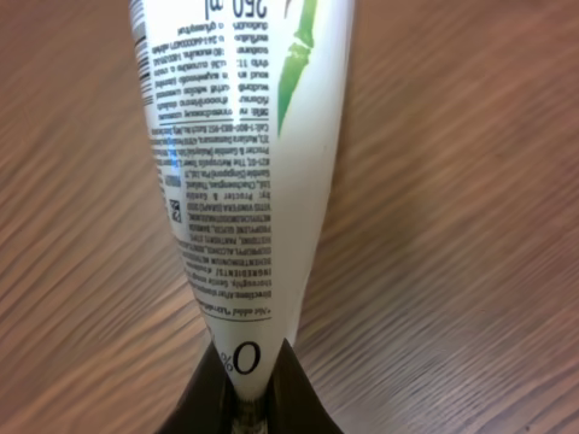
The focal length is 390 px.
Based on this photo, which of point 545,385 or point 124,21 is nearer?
point 124,21

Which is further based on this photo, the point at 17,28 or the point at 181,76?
the point at 17,28

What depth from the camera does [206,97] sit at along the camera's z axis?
6.2cm

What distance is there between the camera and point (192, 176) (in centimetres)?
6.5

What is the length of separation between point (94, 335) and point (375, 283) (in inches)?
6.62

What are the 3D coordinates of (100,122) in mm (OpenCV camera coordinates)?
(-109, -55, 215)

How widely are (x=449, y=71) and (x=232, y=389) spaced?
206 mm

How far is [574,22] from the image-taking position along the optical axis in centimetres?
21.7

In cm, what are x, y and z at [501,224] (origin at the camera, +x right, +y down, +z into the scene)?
(11.4, 0.4, 22.4)

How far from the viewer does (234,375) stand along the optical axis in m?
0.071

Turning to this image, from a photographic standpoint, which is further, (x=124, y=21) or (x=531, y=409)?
(x=531, y=409)

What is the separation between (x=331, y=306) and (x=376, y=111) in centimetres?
11.1

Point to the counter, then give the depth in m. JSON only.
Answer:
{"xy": [495, 241], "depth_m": 0.225}

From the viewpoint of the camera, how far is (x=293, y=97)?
6.5 cm

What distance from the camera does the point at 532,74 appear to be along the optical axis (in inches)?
8.59

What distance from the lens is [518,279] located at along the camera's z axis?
8.91 inches

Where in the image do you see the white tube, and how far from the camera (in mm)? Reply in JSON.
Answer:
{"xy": [243, 157], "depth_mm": 64}

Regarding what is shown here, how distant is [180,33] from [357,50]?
0.175 meters

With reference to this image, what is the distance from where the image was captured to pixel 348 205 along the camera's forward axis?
0.221 metres
